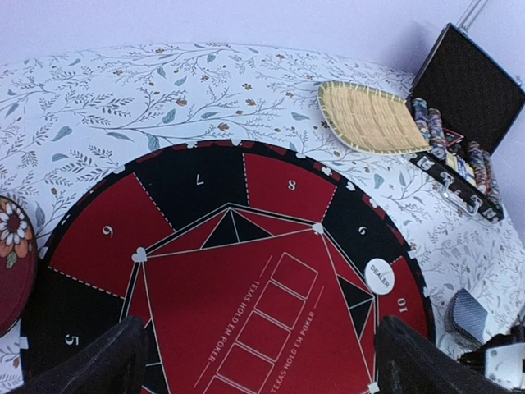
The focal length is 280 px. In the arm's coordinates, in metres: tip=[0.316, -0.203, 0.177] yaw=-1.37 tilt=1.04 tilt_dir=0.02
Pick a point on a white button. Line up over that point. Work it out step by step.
White button: pixel (380, 276)
Spot straight below the gripper: (207, 344)
Error right in the image ≈ 0.204 m
Error up in the image ≈ 0.078 m
Image right, in the arm's axes = (cos(yaw), sin(yaw)) = (cos(-1.37), sin(-1.37)) = (0.199, -0.980)
Image up, in the arm's axes = (-sin(yaw), cos(yaw)) = (0.980, 0.199)
Move = error right × image right + error up × image up = 0.204 × (0.199, -0.980) + 0.078 × (0.980, 0.199) = (0.117, -0.184) m
Target = tip + move = (0.316, -0.203) + (0.117, -0.184) = (0.433, -0.387) m
Length of the move = √(0.117² + (-0.184)²) = 0.218 m
Lined up before the move (within 0.02 m)? 0.218 ≥ 0.02, so no
